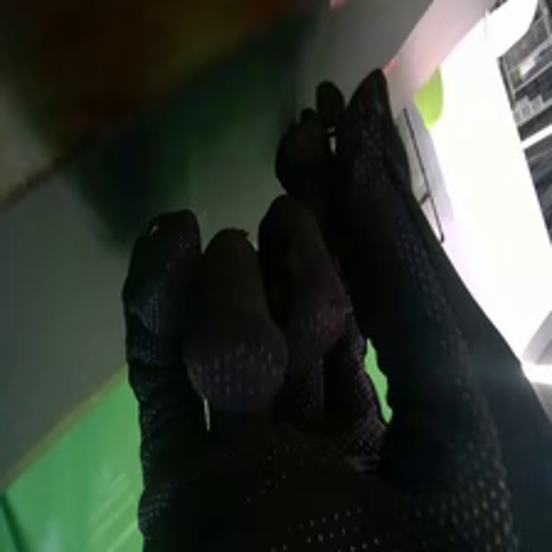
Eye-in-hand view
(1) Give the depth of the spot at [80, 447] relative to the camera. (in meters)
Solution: 1.109 m.
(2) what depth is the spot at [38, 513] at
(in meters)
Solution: 1.065 m.
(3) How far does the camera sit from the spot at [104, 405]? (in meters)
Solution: 1.137 m.
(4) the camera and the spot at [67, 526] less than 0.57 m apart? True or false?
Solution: False.
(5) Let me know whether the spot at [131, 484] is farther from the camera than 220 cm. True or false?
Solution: False.
